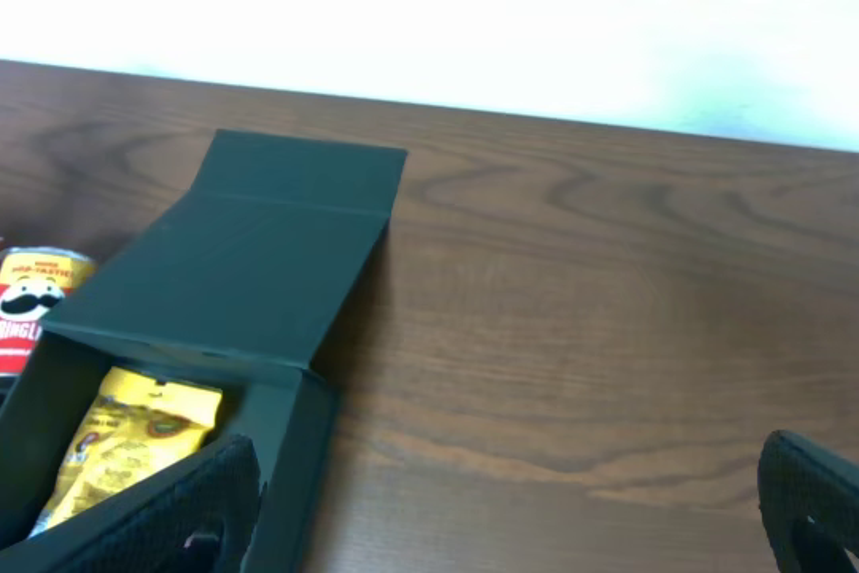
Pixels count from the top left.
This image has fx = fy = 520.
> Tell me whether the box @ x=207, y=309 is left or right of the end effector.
Left.
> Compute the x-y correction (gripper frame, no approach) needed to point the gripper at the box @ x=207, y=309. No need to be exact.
9 in to the left / 4 in down.
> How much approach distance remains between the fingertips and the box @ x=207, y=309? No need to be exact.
10 in.
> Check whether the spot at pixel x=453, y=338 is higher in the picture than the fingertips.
Yes.
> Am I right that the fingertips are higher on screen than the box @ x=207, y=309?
No.
